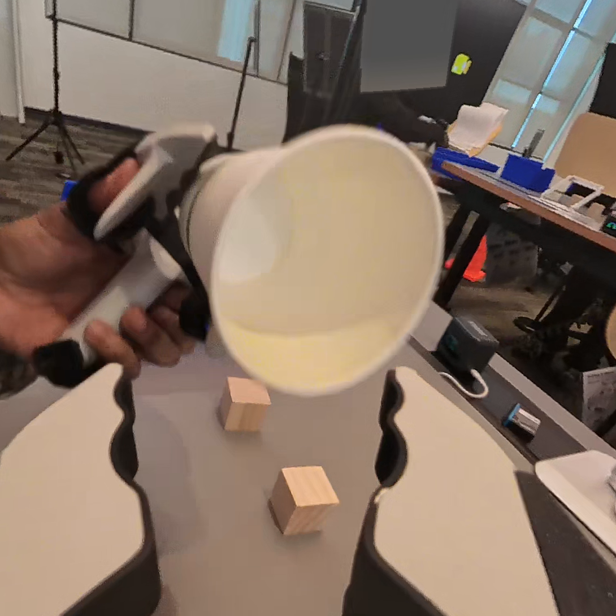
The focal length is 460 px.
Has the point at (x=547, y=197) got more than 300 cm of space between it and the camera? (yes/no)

No

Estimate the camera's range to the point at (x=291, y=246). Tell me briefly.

The point at (x=291, y=246) sits about 20.1 cm away.

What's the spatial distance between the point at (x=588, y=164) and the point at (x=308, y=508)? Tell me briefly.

I get 221.3 cm.

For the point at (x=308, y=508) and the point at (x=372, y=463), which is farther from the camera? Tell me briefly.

The farther one is the point at (x=372, y=463).

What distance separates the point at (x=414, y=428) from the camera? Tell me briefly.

The camera is 10.0 cm from the point at (x=414, y=428).

